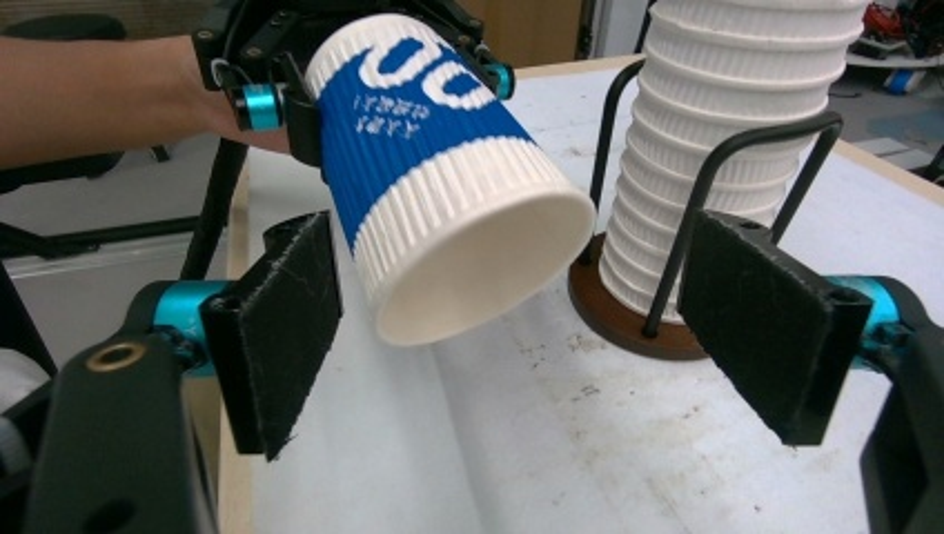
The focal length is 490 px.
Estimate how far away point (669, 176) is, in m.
0.215
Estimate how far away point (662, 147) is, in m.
0.214
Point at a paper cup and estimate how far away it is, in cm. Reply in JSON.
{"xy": [466, 216], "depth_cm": 11.2}
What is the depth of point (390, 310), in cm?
12.7
